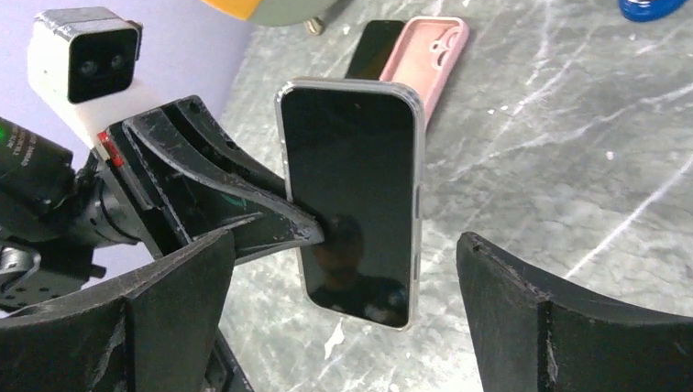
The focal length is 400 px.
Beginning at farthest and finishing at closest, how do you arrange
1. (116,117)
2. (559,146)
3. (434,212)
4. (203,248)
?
(434,212) > (559,146) > (116,117) > (203,248)

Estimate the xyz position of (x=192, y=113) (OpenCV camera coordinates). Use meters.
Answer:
(-0.093, -0.051, 0.244)

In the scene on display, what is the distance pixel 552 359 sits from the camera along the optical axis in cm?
7.5

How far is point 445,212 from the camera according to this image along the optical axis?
31.2 cm

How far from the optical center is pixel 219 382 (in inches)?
19.77

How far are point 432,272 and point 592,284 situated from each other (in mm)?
114

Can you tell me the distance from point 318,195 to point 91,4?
0.626m

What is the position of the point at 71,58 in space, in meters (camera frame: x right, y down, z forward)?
(-0.140, -0.070, 0.204)

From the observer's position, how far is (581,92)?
250 millimetres

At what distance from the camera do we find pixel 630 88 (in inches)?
8.98

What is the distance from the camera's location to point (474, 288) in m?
0.126

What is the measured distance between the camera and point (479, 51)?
0.321m

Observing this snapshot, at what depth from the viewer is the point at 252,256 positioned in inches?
9.57

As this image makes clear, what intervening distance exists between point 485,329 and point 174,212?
0.183m

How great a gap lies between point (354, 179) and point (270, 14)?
1.198ft

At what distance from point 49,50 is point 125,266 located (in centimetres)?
65.9

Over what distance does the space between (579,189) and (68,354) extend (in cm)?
25.6

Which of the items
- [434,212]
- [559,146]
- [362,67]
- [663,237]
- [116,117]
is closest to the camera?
[663,237]

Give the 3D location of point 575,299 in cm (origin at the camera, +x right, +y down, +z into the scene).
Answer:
(4.7, 2.1, 7.9)

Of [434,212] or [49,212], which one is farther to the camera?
[434,212]

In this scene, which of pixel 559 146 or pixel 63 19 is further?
pixel 559 146

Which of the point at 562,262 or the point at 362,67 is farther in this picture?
the point at 362,67

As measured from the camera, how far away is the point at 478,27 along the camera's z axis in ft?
1.073
